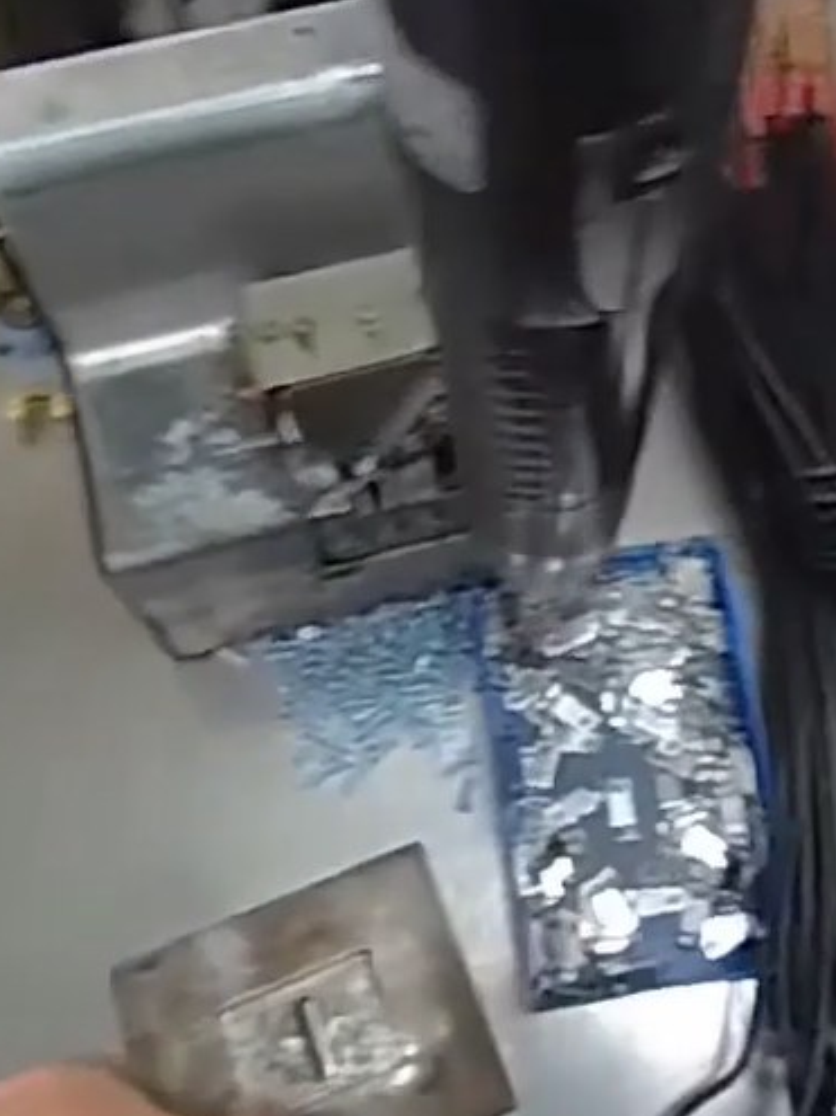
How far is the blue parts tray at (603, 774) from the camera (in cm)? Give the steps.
Edge pixels: (623, 548), (689, 985)
True size ≈ 11.5 cm
Apparent size = √((689 - 623)² + (985 - 548)²) = 442 px
Focal length ≈ 1320 px
Depth = focal length · true size / apparent size = 1320 · 11.5 / 442 = 34.3 cm
